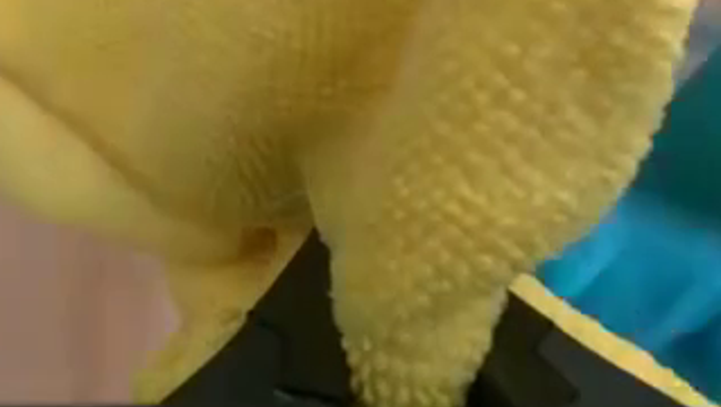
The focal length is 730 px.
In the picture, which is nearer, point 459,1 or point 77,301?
point 459,1

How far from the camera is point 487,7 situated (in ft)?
0.216

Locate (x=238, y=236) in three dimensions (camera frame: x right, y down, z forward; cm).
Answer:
(-1.8, 0.5, 10.7)

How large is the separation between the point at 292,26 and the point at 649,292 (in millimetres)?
258

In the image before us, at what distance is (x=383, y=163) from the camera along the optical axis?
73 millimetres

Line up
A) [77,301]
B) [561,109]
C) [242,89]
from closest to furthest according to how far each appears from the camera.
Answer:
[561,109] < [242,89] < [77,301]

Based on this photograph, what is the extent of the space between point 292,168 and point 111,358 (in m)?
0.229

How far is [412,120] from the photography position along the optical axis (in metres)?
0.071

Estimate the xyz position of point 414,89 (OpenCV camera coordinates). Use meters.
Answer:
(0.005, -0.011, 0.071)

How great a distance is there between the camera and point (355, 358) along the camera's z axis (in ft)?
0.226

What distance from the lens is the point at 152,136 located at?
3.97 inches

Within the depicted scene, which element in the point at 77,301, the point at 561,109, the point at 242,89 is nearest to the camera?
the point at 561,109

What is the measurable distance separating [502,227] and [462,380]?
17 millimetres

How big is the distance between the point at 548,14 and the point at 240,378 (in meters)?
0.041

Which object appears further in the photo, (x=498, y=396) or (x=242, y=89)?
(x=242, y=89)

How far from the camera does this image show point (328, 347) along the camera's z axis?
70 mm

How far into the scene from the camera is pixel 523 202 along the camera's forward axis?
0.069m

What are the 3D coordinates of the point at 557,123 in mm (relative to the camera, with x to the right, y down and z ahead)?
(18, -7, 67)

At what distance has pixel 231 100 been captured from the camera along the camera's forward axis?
89 millimetres

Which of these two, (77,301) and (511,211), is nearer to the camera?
(511,211)

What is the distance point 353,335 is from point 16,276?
255 millimetres

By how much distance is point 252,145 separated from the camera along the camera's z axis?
92 millimetres

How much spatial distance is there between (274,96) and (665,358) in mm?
274
